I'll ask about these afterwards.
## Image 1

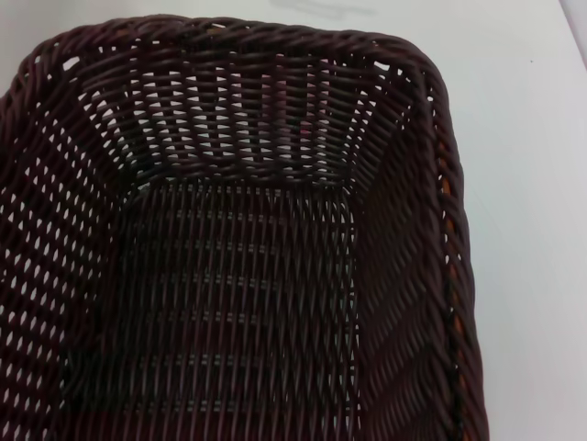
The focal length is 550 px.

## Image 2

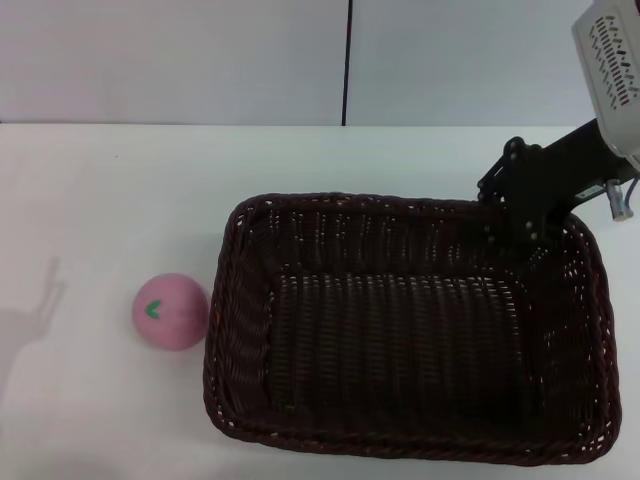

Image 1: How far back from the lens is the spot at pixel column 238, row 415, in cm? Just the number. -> 32.2
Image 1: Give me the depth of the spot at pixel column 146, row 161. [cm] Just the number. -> 37.7
